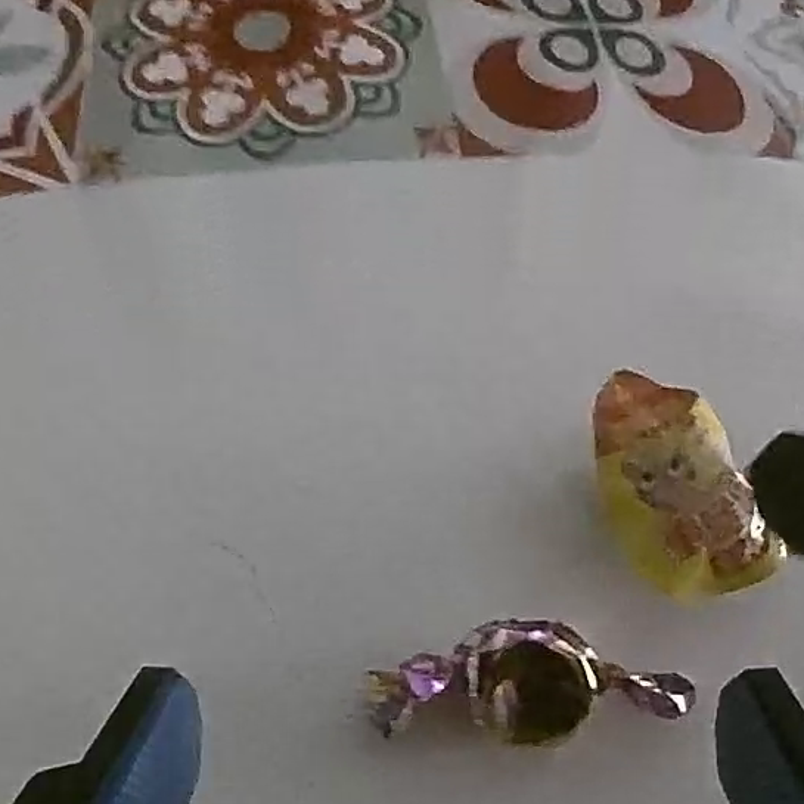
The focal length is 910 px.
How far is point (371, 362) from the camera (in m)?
0.183
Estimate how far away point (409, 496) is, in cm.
17.3
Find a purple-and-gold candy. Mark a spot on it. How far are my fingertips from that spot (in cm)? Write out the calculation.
Where the fingertips would meet: pixel (459, 685), depth ≈ 13.1 cm
Purple-and-gold candy: pixel (531, 680), depth ≈ 14.7 cm
Forward = object depth - fingertip depth = 14.7 - 13.1 = 1.6 cm
Right of the fingertips ≈ 1.2 cm
Down from the fingertips ≈ 0.4 cm
Total distance = sqrt(forward^2 + right^2 + down^2) = sqrt(1.6^2 + 1.2^2 + 0.4^2) = 2.0 cm
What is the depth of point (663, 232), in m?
0.207
